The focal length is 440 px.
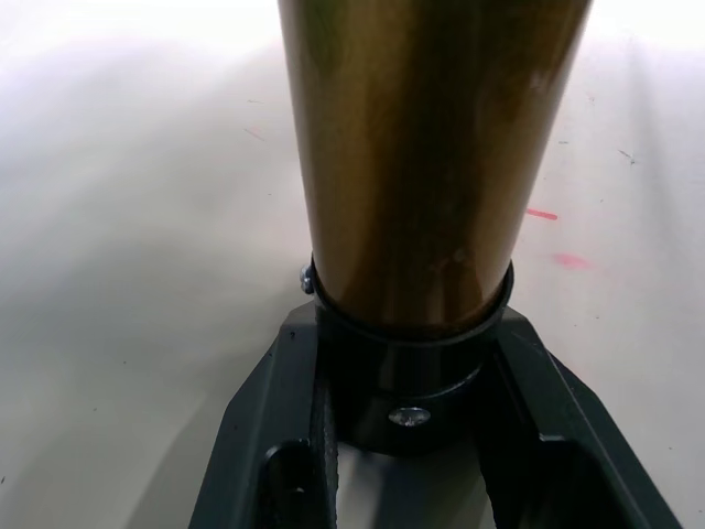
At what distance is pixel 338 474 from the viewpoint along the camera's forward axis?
3.16 inches

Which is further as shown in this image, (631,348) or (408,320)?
(631,348)

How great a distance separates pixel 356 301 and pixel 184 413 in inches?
2.04

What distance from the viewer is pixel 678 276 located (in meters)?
0.11

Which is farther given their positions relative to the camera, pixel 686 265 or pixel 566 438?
pixel 686 265

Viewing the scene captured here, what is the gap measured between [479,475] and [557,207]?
0.08 meters

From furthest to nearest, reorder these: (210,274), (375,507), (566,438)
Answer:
1. (210,274)
2. (375,507)
3. (566,438)

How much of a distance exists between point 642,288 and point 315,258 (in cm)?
9.1

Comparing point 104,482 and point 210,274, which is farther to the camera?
point 210,274

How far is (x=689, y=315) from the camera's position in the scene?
0.10 metres

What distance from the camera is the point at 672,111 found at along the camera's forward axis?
162mm

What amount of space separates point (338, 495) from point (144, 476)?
3.7 centimetres

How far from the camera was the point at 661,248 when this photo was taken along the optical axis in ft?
0.39

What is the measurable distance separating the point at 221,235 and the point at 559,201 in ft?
0.33

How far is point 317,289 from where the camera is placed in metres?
0.07

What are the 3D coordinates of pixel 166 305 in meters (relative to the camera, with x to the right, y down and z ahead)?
(-0.045, 0.010, 0.106)

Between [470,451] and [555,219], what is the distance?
0.07 meters

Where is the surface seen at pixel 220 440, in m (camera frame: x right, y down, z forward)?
(-0.018, 0.024, 0.060)

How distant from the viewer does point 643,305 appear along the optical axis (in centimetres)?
10.6

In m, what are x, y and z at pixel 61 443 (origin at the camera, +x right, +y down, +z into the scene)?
(-0.057, 0.035, 0.085)

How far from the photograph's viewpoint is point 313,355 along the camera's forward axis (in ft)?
0.22

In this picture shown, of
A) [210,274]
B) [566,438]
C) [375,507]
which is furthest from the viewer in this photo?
[210,274]

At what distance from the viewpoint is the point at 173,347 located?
0.10m
